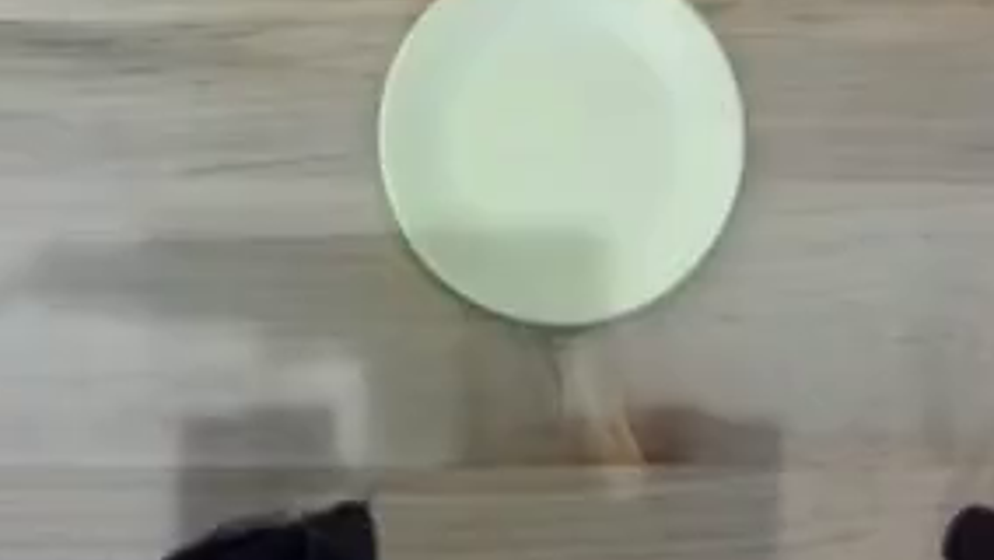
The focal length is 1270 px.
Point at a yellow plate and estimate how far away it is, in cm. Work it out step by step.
Position in the image: (561, 113)
Endpoints: (379, 138), (743, 138)
Apparent size = 743 - 379 = 364 px
True size ≈ 11.6 cm
Depth = focal length * true size / apparent size = 1270 * 11.6 / 364 = 40.5 cm
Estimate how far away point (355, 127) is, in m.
0.402
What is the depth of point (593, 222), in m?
0.406
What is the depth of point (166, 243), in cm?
39.9
